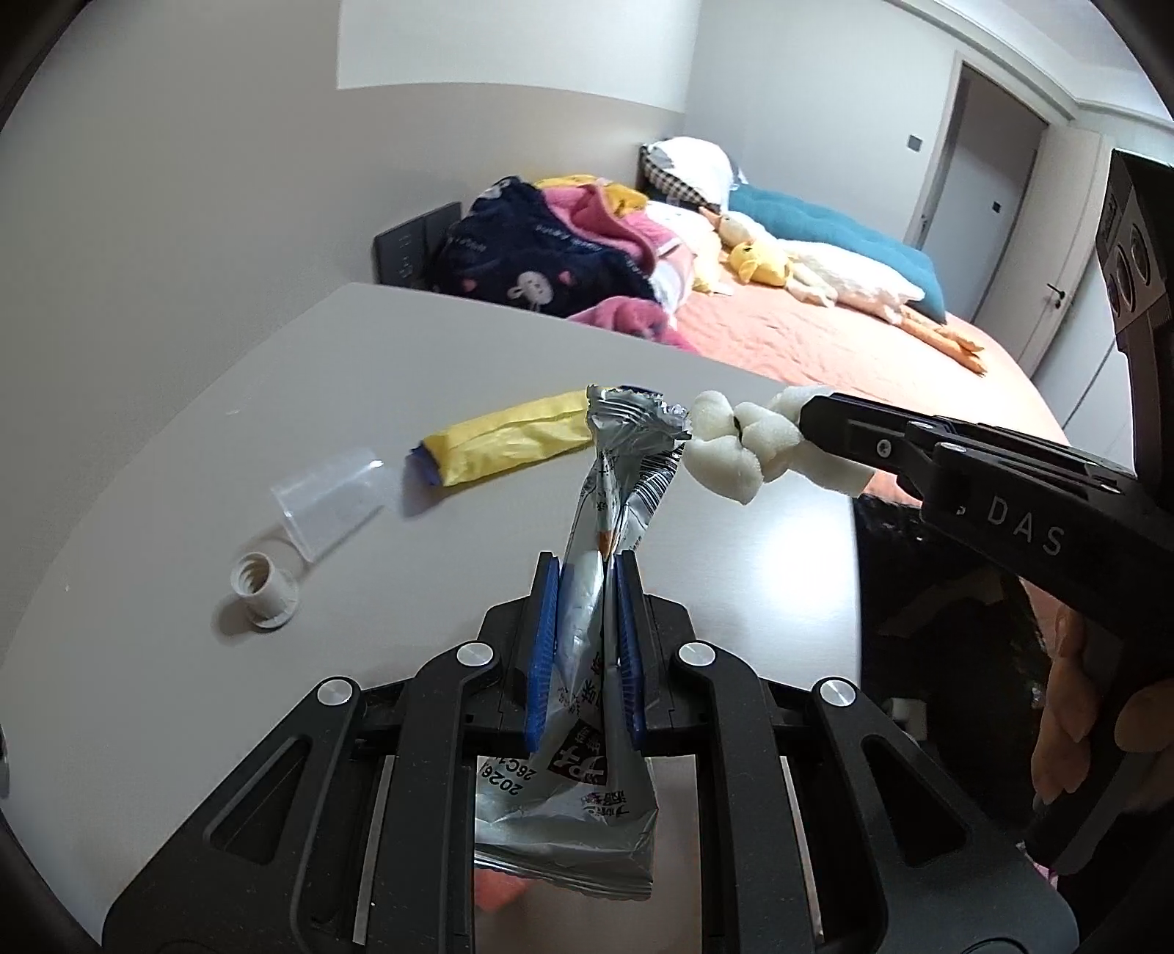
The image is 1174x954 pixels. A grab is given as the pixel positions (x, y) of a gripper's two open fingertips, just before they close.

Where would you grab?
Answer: [[252, 545], [286, 655]]

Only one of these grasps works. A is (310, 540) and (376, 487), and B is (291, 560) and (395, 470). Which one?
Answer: B

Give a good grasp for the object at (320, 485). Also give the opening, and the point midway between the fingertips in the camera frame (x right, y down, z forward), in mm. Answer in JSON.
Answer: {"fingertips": [[274, 547], [406, 470]], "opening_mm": 86, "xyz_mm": [-131, 22, 211]}

